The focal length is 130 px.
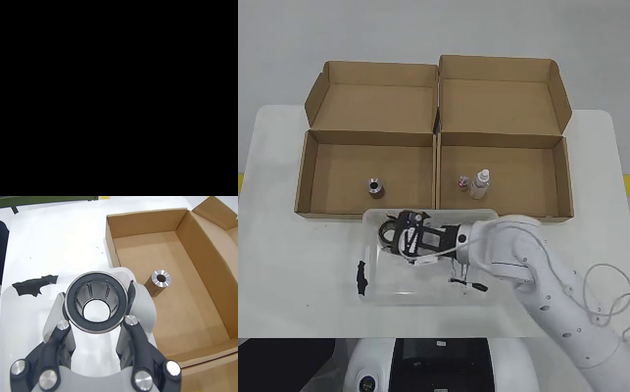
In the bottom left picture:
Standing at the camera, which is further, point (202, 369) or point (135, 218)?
point (135, 218)

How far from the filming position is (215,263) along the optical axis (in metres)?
0.282

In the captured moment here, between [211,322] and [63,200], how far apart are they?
864 millimetres

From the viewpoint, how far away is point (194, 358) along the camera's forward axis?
192 millimetres

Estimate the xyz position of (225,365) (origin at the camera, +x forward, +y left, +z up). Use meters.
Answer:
(0.251, -0.204, -0.137)

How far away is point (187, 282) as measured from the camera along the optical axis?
31.1cm

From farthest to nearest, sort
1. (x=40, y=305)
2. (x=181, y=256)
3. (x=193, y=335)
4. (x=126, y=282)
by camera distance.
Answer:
(x=181, y=256)
(x=193, y=335)
(x=40, y=305)
(x=126, y=282)

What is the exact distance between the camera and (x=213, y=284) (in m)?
0.294

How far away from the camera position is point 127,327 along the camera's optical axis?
8.8cm

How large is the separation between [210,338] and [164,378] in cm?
26.0

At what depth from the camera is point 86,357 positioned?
22.9 cm

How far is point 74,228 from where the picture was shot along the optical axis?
34.5 centimetres

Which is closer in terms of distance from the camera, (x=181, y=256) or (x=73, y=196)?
(x=181, y=256)

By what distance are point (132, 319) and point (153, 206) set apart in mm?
448

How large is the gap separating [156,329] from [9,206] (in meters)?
0.942

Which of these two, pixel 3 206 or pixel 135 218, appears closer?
pixel 135 218

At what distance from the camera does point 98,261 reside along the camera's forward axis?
31.2 centimetres

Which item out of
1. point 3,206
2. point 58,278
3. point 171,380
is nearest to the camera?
point 171,380

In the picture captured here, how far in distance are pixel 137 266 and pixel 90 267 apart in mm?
114

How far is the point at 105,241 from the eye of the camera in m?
0.340

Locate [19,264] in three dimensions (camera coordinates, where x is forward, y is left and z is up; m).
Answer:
(0.283, 0.247, 0.073)

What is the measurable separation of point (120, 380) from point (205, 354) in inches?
8.07

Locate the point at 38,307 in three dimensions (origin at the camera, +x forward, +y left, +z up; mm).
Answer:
(239, 164, -27)
